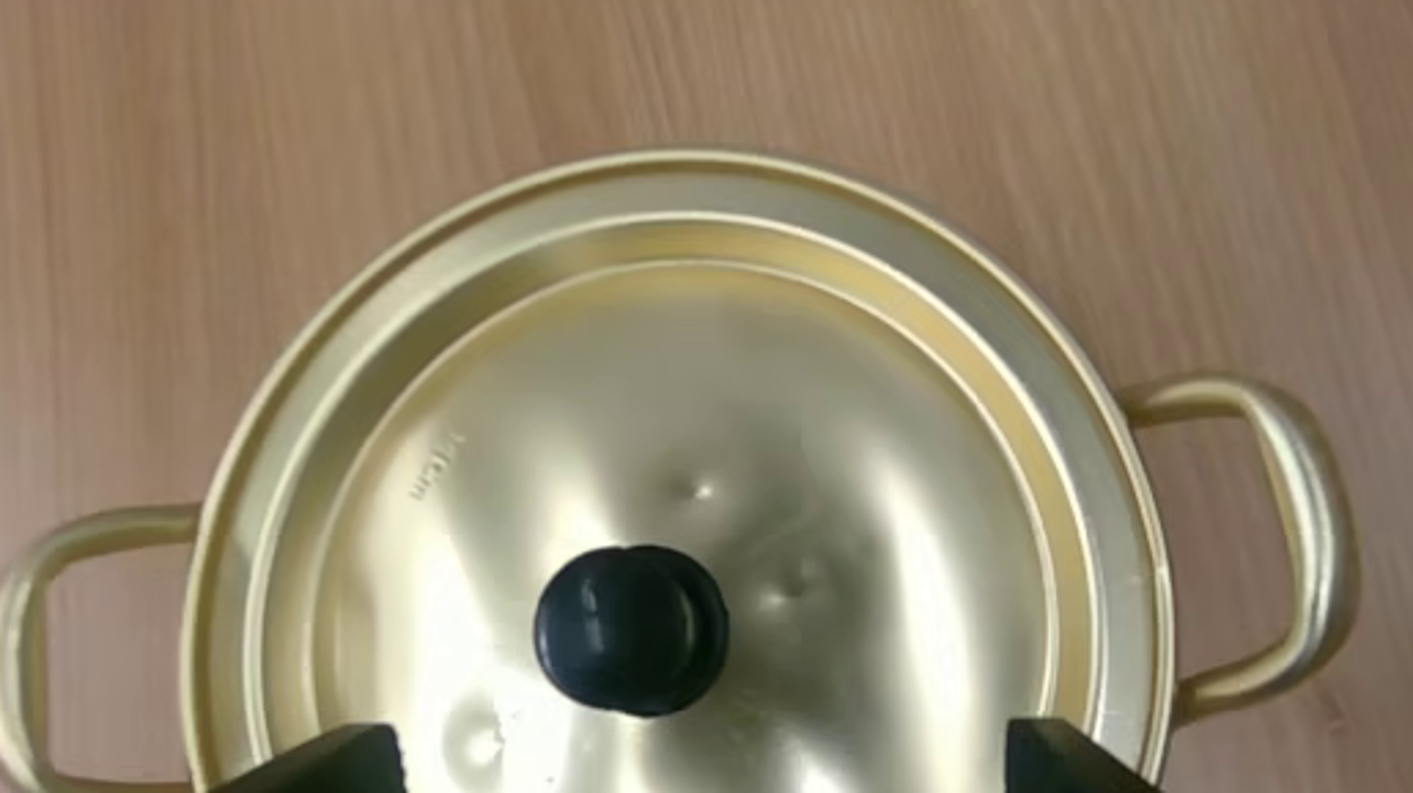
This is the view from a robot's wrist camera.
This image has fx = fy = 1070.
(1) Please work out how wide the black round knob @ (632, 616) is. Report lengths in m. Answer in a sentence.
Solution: In reality, the black round knob @ (632, 616) is 0.030 metres wide.
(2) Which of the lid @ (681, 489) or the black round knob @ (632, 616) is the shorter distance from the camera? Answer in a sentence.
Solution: Comparing the lid @ (681, 489) and the black round knob @ (632, 616), the smaller distance from the camera belongs to the black round knob.
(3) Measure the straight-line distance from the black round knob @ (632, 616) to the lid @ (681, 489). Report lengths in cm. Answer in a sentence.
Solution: Going straight from the black round knob @ (632, 616) to the lid @ (681, 489) covers 3.7 centimetres.
